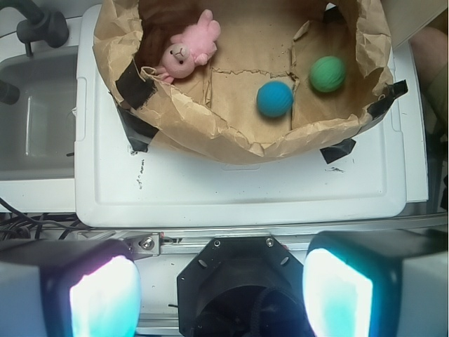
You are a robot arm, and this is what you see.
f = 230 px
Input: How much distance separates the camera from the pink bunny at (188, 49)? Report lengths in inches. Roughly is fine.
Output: Around 10 inches.
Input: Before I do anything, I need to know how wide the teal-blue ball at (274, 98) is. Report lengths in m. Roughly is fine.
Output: Close to 0.04 meters.
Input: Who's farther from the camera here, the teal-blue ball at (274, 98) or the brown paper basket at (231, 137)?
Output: The teal-blue ball is farther.
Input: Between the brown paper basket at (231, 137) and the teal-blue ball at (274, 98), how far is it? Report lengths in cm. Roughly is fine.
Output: Around 13 centimeters.
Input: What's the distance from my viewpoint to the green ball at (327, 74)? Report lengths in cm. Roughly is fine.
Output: Its depth is about 26 centimeters.
